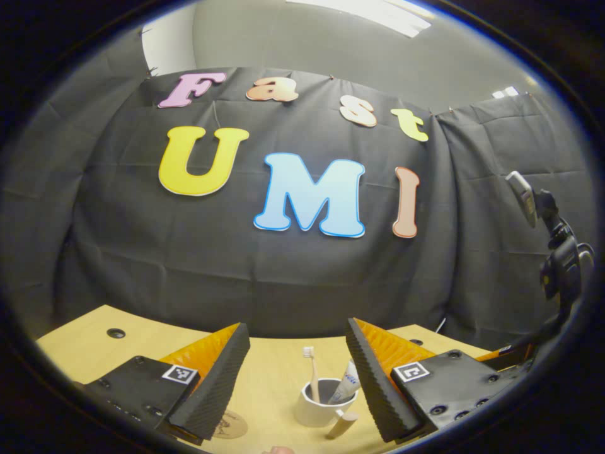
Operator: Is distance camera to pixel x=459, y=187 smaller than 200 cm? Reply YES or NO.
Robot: YES
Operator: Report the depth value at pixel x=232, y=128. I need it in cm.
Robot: Close to 76.7 cm.
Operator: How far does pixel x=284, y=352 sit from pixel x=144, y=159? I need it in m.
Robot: ~1.003 m
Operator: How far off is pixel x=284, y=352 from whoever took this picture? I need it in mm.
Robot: I'd say 464 mm.
